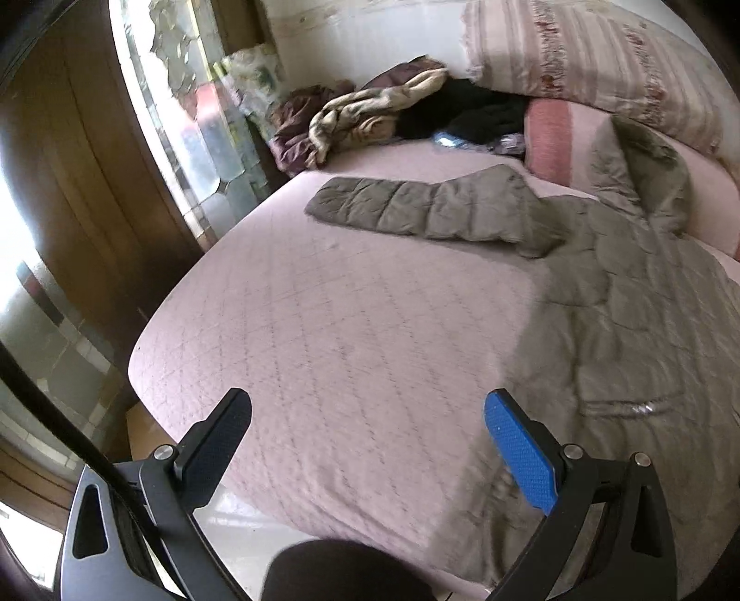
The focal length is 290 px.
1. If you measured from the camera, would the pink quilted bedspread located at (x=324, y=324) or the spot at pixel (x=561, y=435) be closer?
spot at pixel (x=561, y=435)
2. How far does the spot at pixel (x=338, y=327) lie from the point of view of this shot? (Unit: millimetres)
291
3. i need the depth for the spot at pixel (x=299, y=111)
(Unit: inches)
27.5
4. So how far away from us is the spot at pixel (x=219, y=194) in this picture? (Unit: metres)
0.807
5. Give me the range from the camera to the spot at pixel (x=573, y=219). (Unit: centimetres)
29.0
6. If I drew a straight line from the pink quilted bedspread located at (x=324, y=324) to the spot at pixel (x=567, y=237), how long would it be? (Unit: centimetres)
31.3
